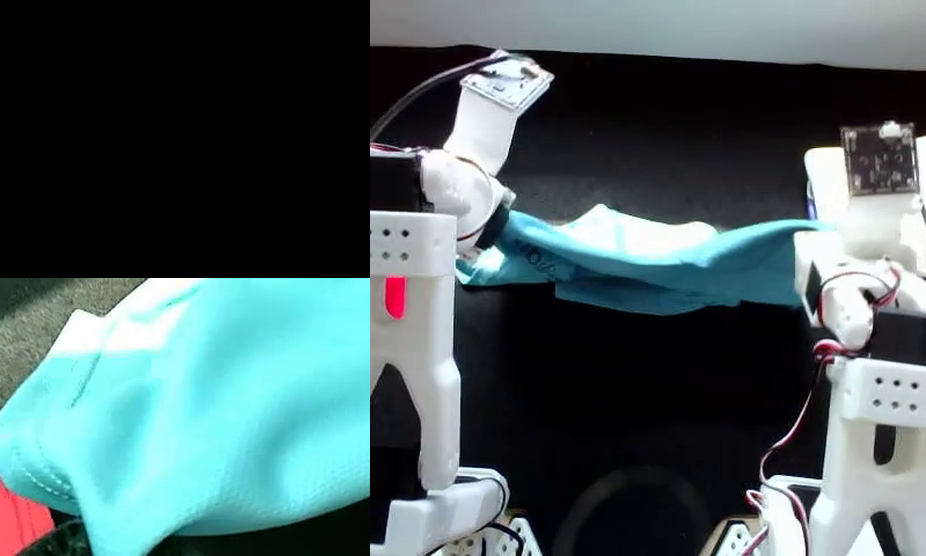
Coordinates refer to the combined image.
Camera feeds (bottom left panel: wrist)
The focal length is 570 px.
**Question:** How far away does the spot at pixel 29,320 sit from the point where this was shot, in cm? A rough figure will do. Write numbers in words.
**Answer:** Thirty centimetres

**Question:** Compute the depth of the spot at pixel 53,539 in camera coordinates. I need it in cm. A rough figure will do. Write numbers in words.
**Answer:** Twelve centimetres

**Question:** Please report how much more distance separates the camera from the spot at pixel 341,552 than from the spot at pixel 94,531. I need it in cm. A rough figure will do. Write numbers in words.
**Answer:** Fourteen centimetres

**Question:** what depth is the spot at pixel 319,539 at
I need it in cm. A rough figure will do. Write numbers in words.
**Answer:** Twenty-seven centimetres

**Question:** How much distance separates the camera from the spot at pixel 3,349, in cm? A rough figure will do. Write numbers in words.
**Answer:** Thirty centimetres

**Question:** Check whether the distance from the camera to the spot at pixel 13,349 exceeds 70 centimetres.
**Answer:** No

